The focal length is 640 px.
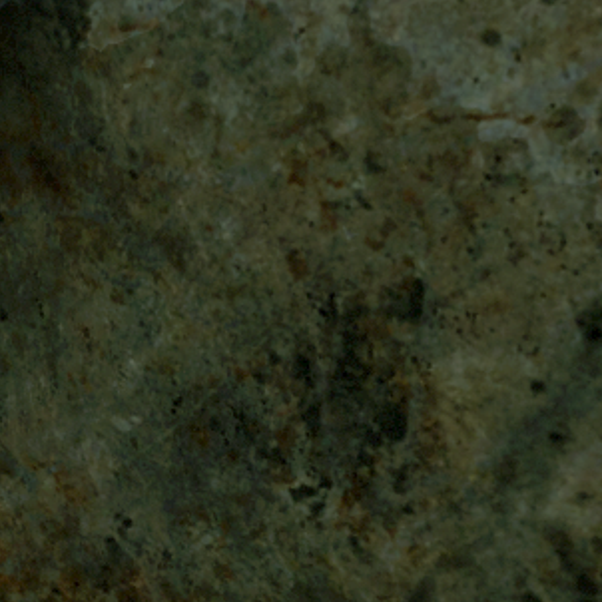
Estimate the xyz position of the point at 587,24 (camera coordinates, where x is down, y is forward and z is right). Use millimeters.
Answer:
(-304, 633, 313)

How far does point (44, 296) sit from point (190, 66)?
15.9 inches

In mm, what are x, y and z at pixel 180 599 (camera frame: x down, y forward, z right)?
(427, 1021, -164)

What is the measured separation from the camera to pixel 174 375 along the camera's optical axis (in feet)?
3.05

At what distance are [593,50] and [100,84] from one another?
2.03ft

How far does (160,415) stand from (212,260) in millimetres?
246

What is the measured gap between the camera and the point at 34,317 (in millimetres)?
1015

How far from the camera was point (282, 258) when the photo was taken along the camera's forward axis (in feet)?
2.69

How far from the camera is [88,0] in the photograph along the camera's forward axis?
85cm

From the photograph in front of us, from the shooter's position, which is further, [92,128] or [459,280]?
[92,128]

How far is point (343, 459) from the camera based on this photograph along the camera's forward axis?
85 centimetres

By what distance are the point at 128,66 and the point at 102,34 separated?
0.18ft

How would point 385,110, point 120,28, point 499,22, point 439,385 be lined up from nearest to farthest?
point 499,22
point 385,110
point 439,385
point 120,28

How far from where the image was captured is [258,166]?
31.8 inches

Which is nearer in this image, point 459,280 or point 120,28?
point 459,280

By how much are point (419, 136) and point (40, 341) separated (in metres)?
0.64

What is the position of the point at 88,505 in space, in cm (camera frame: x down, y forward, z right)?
(29, 105, -30)

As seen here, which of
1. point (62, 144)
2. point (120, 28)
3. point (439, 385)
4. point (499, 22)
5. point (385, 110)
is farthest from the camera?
point (62, 144)

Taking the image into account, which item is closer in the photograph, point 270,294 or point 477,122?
point 477,122

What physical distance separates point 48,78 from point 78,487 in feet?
1.94

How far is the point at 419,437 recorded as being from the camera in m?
0.81

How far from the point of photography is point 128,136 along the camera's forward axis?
87 centimetres

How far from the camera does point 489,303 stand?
0.73 meters
